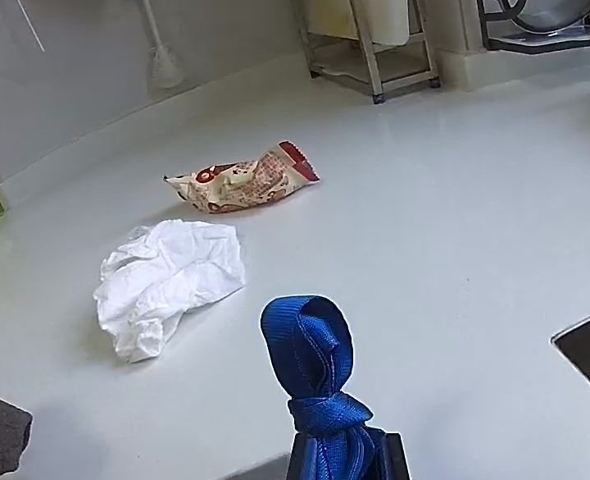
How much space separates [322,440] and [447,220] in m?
0.208

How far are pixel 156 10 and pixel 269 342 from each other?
626 millimetres

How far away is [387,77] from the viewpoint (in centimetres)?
52.2

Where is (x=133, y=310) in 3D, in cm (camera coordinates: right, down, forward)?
(-9.0, 3.6, 26.9)

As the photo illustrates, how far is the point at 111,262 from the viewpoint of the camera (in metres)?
0.296

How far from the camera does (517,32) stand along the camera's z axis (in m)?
0.466

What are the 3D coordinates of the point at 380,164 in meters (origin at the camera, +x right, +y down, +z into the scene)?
(0.065, -0.060, 0.388)

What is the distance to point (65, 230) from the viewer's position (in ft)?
1.581

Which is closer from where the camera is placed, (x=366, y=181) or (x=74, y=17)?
(x=366, y=181)

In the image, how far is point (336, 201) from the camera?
0.354 metres

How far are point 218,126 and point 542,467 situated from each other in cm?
54.8

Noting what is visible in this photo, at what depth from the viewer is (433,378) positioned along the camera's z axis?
0.197 m

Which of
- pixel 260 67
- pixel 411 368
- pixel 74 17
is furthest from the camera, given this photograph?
pixel 260 67

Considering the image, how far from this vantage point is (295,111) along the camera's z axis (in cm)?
57.9

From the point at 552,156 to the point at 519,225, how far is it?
10.2cm

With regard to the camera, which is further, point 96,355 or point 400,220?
point 400,220

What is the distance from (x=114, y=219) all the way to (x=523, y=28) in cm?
44.9

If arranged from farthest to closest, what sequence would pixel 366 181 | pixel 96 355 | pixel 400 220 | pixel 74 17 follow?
pixel 74 17 → pixel 366 181 → pixel 400 220 → pixel 96 355

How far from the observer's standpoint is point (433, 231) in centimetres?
29.0

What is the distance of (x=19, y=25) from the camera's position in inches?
22.40

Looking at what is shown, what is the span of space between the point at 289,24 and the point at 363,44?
0.756ft

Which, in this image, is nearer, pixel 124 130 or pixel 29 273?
pixel 29 273

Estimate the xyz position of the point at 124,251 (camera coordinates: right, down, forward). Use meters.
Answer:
(-0.106, 0.004, 0.301)
